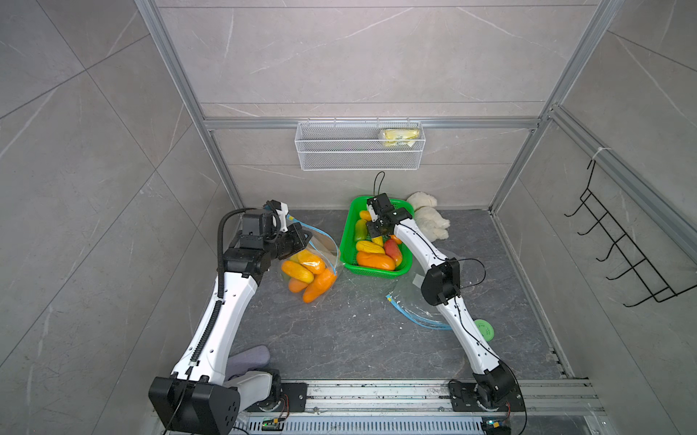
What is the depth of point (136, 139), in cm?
67.4
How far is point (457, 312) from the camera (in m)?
0.714
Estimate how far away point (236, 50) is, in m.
0.779
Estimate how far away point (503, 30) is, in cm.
75.0
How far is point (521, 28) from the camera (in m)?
0.747
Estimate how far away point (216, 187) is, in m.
1.074
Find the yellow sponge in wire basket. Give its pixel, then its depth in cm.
(391, 136), 86.9 cm
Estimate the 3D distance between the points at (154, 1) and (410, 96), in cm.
75.0
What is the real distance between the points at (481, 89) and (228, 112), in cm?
85.9
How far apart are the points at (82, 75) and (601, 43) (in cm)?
128.1
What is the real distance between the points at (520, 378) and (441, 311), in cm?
34.5
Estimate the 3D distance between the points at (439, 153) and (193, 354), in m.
0.996
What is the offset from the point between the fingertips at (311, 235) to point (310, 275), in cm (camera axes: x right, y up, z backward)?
-2.3, -13.7, -12.4
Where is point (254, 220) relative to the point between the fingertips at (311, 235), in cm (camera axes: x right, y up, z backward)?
-8.3, 3.4, 21.2
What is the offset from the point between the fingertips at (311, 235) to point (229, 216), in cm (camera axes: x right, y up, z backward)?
-15.7, 4.4, 16.4
